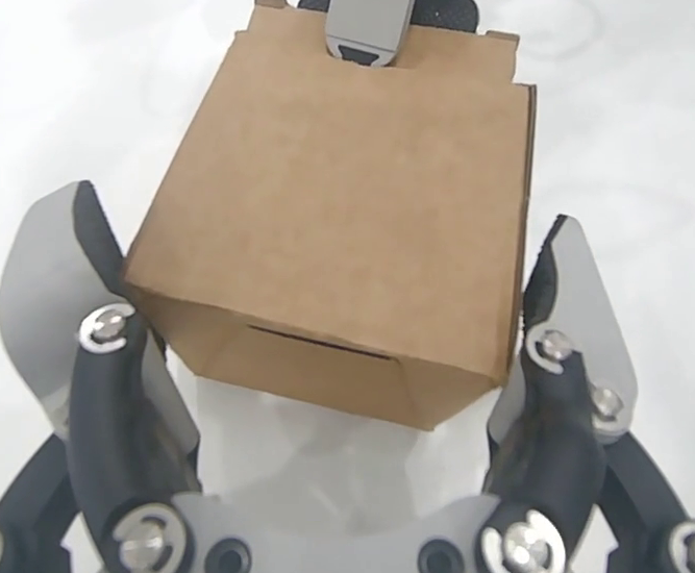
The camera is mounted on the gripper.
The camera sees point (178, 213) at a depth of one hundred three millimetres.
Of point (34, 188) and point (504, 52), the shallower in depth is point (504, 52).
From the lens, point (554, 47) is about two hundred forty-six millimetres away.
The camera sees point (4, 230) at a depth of one hundred ninety-four millimetres.
